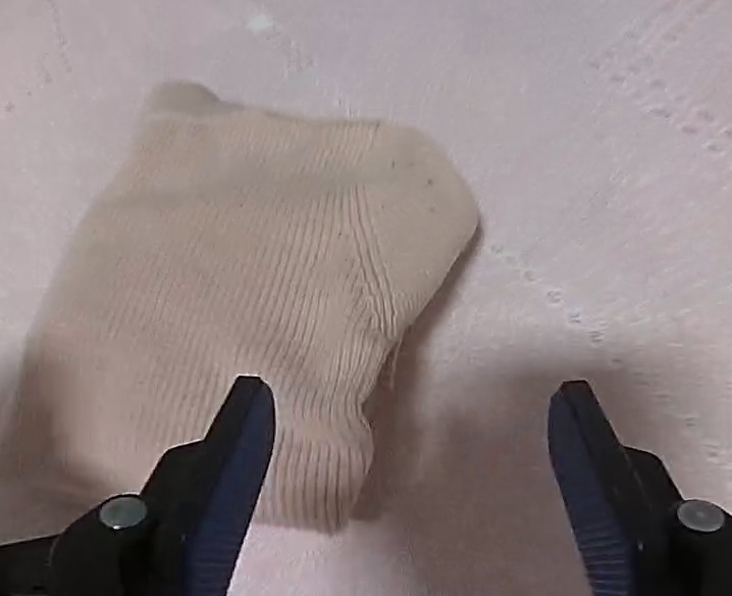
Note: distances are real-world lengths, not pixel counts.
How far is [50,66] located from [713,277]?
24.96 inches

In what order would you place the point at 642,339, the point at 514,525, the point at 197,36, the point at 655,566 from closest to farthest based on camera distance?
the point at 655,566 < the point at 514,525 < the point at 642,339 < the point at 197,36

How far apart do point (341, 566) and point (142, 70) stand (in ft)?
1.547

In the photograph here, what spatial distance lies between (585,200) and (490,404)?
15.7cm

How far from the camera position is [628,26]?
1.663ft

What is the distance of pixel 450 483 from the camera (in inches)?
11.24

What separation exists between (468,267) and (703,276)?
0.142 m

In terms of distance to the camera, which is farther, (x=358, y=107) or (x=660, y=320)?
(x=358, y=107)

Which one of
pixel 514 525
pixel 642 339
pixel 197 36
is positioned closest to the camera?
pixel 514 525

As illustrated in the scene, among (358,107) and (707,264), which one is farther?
(358,107)

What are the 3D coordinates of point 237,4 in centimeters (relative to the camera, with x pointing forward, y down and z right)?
(59.9, -30.0, -13.8)

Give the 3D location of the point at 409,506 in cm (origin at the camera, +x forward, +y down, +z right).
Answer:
(28.1, 9.6, 1.9)

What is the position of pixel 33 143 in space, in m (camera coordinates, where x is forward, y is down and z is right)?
(0.491, -0.128, -0.295)

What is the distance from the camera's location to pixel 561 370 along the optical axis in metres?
0.313

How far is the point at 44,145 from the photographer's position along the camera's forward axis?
1.597 ft

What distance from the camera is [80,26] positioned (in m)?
0.627

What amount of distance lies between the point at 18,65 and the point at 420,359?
0.566m

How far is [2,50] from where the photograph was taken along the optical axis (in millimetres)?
627

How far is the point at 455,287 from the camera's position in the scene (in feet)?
1.150

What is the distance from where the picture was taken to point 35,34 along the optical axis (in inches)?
25.02

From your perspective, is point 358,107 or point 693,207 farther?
point 358,107

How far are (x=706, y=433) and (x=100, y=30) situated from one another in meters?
0.675

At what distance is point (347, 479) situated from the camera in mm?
256
